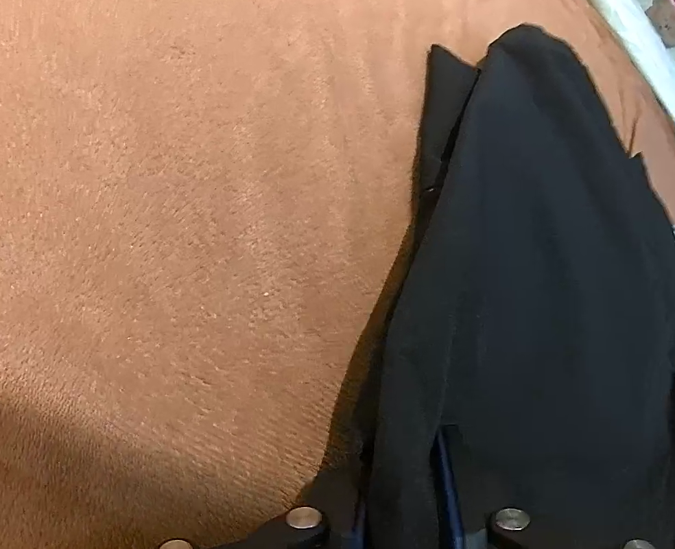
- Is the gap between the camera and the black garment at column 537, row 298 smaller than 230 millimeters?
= Yes.
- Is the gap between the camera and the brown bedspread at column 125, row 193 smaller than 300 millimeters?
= Yes.
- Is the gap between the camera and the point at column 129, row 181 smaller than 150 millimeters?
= Yes.
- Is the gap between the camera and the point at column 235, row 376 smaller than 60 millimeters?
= No.
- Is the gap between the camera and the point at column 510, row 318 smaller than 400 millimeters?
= Yes.
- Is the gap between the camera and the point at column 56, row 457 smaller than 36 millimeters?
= No.
